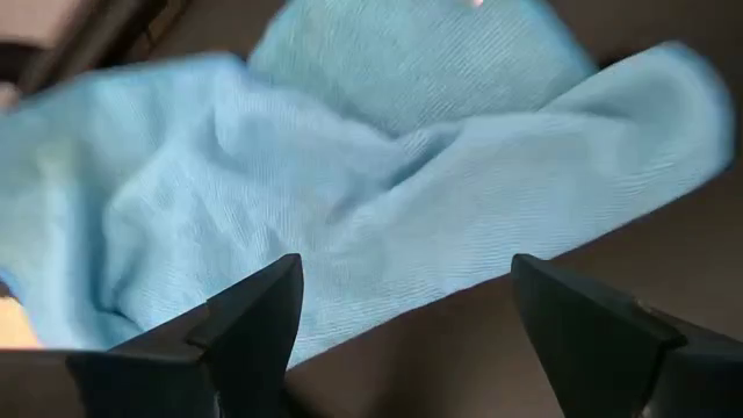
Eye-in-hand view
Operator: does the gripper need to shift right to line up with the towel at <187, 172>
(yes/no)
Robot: no
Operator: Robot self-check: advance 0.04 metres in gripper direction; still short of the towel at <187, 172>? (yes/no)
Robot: yes
